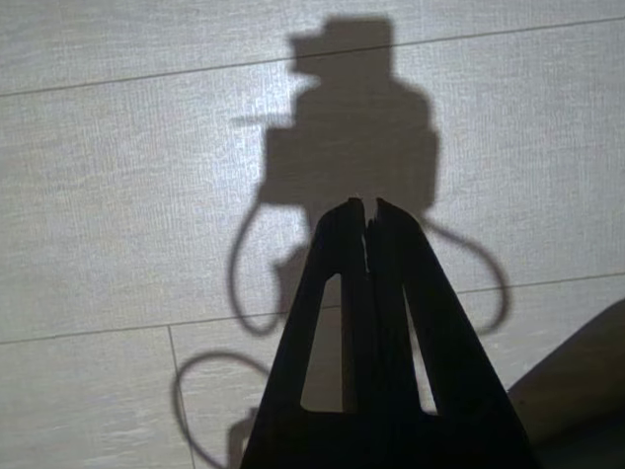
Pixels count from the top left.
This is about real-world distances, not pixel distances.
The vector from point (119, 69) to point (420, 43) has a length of 23.3 cm.
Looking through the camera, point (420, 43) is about 49.7 cm away.
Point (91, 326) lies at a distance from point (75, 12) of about 25.3 cm.
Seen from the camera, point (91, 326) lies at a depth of 54.2 cm.
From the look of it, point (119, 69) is 50.2 cm from the camera.
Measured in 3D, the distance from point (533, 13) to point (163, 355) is 40.4 cm.
